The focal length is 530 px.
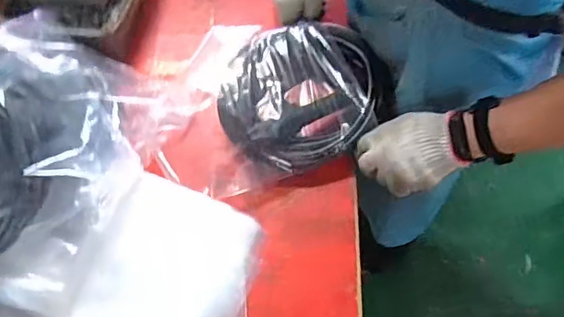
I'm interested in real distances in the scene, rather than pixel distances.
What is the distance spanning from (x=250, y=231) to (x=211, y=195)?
0.233 ft

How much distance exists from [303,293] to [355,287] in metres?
0.067

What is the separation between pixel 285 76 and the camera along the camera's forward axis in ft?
2.413

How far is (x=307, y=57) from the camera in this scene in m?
0.751

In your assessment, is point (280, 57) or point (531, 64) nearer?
point (531, 64)

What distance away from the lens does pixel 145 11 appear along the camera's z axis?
0.892 meters

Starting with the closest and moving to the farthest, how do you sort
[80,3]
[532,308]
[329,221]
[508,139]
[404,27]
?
[508,139] < [404,27] < [329,221] < [80,3] < [532,308]

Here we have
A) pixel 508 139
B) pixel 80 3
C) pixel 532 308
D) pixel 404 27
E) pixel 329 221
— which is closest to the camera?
pixel 508 139

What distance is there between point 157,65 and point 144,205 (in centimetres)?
25.1

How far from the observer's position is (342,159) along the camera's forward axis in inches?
28.86

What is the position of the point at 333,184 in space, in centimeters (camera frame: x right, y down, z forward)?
(7.1, 3.5, 72.6)

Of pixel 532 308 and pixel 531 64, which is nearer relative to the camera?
pixel 531 64

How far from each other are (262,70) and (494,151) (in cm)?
32.3

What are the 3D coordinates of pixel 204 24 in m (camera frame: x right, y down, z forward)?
(-0.125, -0.219, 0.862)

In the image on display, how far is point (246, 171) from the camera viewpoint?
72.8cm

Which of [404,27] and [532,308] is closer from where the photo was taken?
[404,27]

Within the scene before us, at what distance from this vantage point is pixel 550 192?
1.804 m

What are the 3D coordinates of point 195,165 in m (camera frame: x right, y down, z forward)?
(-0.117, 0.010, 0.732)

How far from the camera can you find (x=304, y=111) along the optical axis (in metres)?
0.719

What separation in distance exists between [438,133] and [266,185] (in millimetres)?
238

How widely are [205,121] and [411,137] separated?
29.1 centimetres

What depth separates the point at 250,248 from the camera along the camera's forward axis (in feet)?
2.311

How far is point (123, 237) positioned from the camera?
27.11 inches
